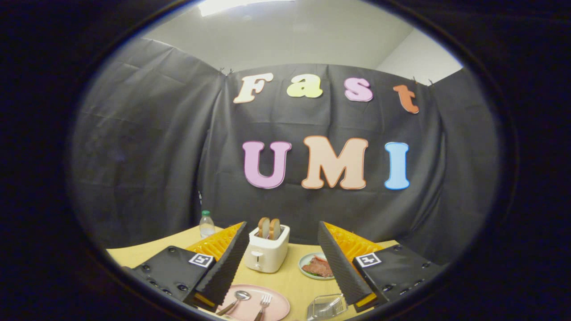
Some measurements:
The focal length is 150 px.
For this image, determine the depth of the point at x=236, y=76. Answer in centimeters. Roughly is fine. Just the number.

106

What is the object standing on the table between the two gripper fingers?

It is a toaster with slices of bread in it.

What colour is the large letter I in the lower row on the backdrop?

Light blue.

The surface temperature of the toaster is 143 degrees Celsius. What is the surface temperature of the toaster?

The surface temperature of the toaster is 143 degrees Celsius.

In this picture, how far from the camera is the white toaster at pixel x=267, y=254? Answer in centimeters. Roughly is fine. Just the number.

37

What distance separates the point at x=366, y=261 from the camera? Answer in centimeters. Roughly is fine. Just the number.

6

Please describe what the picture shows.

A fisheye view shows a two-fingered gripper facing a table with a toaster, plates, cutlery and a bottle, in front of a dark curtain bearing colourful letters that spell "Fast UMI".

